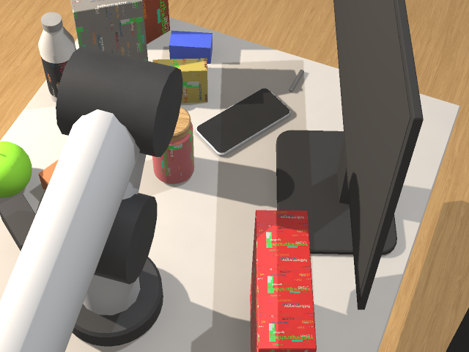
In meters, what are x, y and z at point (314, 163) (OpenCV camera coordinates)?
(0.120, -0.018, 1.250)

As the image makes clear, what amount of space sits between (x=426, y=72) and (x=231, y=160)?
1400mm

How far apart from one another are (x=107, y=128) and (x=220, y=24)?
176.9cm

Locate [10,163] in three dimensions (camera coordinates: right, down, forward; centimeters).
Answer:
(-31.6, -1.8, 116.6)

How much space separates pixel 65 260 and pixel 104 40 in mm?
504

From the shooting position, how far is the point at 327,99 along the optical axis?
1.341 m

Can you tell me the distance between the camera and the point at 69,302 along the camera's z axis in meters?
0.844

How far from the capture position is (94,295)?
40.40 inches

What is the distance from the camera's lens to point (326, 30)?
2603mm

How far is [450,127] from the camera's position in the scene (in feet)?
4.295

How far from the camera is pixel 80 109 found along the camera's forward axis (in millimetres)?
910

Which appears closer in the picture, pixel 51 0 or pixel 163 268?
pixel 163 268

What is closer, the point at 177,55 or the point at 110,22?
the point at 110,22

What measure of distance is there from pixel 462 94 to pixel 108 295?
1.697m

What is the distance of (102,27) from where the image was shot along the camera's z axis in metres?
1.236

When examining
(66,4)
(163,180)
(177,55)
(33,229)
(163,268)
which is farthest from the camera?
(66,4)

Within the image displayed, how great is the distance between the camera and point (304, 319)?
873 millimetres
